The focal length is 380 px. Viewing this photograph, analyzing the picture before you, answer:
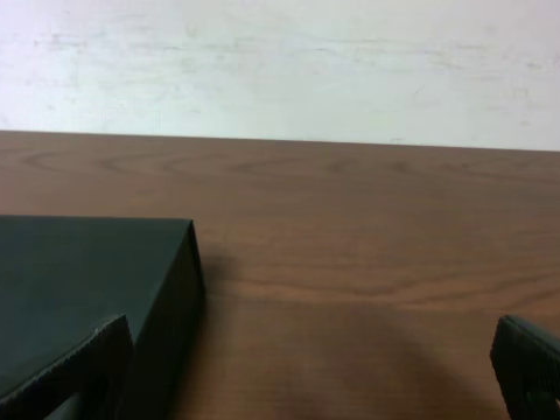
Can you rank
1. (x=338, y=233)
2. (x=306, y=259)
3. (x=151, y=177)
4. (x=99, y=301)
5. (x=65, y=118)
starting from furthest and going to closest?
(x=65, y=118) > (x=151, y=177) > (x=338, y=233) > (x=306, y=259) > (x=99, y=301)

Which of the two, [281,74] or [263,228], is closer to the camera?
[263,228]

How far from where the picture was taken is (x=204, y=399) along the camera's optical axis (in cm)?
25.9

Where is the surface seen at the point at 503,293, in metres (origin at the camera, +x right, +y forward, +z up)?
(0.202, 0.327, -0.076)

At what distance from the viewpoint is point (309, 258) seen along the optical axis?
37.7 cm

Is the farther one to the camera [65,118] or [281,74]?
[65,118]

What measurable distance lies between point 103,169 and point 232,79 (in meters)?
0.223

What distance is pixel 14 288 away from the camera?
23.8 cm

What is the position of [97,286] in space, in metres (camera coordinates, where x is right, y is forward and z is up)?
(-0.110, 0.238, -0.046)

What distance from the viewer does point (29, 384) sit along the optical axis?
66mm

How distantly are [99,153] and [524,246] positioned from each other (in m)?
0.581

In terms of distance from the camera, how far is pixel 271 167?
54.3 cm

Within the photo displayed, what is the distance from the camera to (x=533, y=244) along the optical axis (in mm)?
383

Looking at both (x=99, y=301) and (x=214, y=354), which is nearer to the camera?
(x=99, y=301)

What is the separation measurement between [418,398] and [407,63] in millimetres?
436

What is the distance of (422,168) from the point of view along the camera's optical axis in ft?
1.739

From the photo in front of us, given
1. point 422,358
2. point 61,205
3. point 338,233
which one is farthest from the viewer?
point 61,205

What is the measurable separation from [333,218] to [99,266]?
0.254 meters

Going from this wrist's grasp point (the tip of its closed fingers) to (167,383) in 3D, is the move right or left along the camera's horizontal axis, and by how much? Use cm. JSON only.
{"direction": "left", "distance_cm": 8.0}

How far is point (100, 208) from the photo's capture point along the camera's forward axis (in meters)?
0.464

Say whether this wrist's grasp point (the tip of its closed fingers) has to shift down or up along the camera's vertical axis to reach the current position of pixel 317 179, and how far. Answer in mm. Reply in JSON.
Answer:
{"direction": "up", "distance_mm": 76}

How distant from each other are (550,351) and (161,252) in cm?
23.5

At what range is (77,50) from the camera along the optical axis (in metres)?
0.575

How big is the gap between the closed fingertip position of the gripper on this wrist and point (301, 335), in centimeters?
21.6

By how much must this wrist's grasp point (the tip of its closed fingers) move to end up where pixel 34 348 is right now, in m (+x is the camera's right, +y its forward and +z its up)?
(-0.132, 0.107, -0.036)

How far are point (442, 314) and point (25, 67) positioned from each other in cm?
67.3

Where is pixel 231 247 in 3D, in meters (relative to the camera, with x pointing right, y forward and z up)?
(-0.049, 0.394, -0.039)
